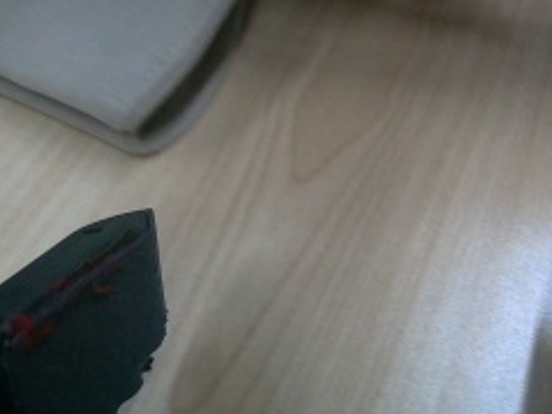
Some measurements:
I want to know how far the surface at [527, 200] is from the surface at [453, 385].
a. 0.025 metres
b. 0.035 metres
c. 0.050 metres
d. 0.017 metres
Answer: c
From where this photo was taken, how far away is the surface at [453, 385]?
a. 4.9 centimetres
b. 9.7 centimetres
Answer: b
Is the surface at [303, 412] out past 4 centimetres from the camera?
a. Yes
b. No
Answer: a
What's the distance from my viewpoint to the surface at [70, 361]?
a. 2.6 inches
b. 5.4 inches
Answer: a
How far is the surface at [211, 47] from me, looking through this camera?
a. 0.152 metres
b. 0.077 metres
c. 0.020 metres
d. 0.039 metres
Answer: a
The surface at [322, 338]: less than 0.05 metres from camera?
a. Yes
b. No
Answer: b
